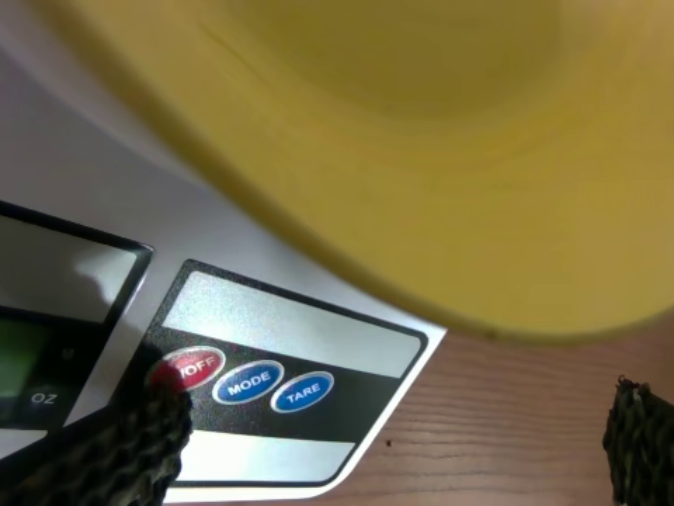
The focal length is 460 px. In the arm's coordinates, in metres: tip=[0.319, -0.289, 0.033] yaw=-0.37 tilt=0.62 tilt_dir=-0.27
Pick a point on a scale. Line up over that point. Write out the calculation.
Scale: at (117, 273)
Spot straight below the gripper: (340, 359)
Offset right in the image ≈ -0.041 m
Offset up in the image ≈ 0.034 m
Image right, in the arm's axes = (cos(yaw), sin(yaw)) = (cos(-0.37), sin(-0.37)) = (0.932, -0.362)
Image up, in the arm's axes = (-sin(yaw), cos(yaw)) = (0.362, 0.932)
Move = offset right · image right + offset up · image up = -0.041 · (0.932, -0.362) + 0.034 · (0.362, 0.932) = (-0.026, 0.047) m
New position = tip + move = (0.319, -0.289) + (-0.026, 0.047) = (0.293, -0.242) m
Distance to move = √((-0.026)² + 0.047²) = 0.054 m
Lined up before moving (within 0.02 m)? 0.054 ≥ 0.02, so no
